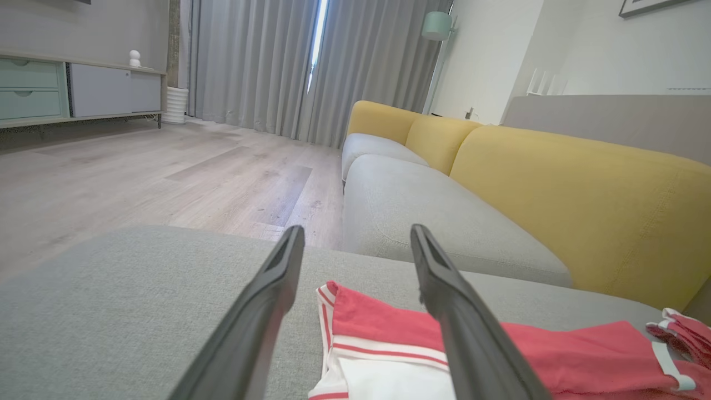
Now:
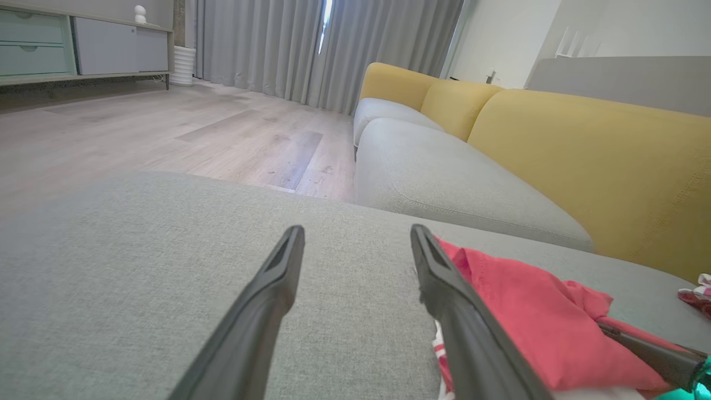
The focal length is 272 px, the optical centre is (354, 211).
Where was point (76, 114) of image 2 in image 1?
[67, 155]
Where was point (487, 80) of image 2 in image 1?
[466, 116]
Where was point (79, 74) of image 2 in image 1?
[71, 116]
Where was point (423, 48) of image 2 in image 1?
[406, 86]
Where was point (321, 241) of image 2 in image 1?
[303, 296]
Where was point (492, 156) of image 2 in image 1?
[473, 189]
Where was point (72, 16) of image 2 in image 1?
[68, 63]
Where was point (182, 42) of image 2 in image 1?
[175, 83]
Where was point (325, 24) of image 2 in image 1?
[313, 65]
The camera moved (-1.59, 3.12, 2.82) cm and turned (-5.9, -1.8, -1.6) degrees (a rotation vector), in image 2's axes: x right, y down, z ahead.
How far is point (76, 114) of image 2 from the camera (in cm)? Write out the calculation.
In image 1: (67, 155)
Lens distortion: too large to triangulate
Depth by eye ~ 141.2 cm
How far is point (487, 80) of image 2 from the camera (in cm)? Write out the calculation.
In image 1: (466, 116)
Lens distortion: small
Without the rotation = (466, 116) rotated by (5.9, 1.8, 1.6) degrees = (484, 85)
Shift in y = 85 - 80 = 5 px, too small to triangulate
Depth by eye ~ 212.2 cm
